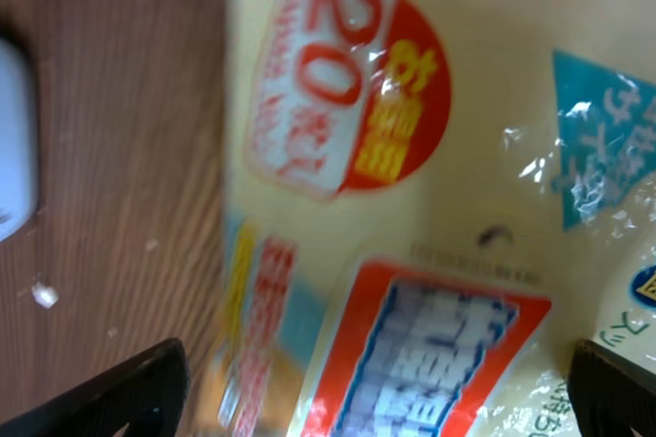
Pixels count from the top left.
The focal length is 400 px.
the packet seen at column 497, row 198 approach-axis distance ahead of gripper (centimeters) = 1.7
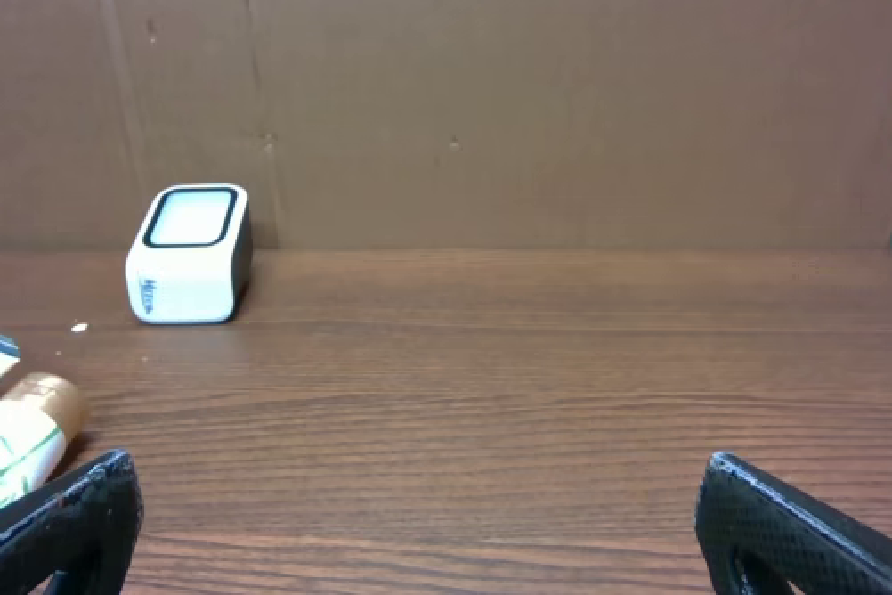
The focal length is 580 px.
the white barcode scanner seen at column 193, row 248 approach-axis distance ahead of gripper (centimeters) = 38.2
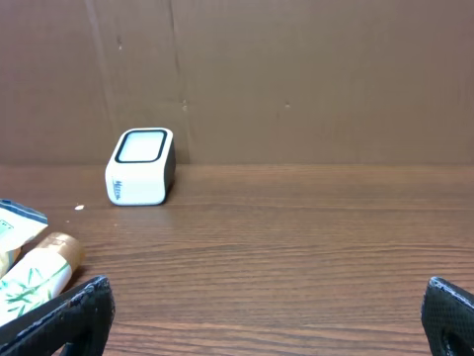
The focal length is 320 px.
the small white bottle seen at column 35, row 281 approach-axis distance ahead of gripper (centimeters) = 16.4
